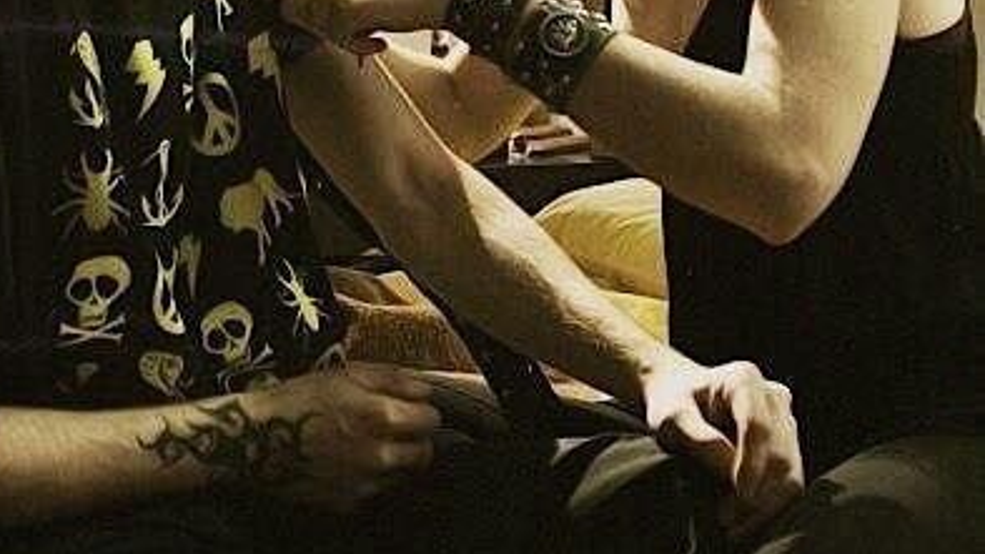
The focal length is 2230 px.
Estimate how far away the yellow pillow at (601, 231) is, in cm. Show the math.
Edge pixels: (537, 221), (662, 221)
Actual size ≈ 15.6 cm
Size in pixels = 662 − 537 = 125 px
Depth = focal length × actual size ÷ size in pixels = 2230 × 15.6 ÷ 125 = 278.3 cm
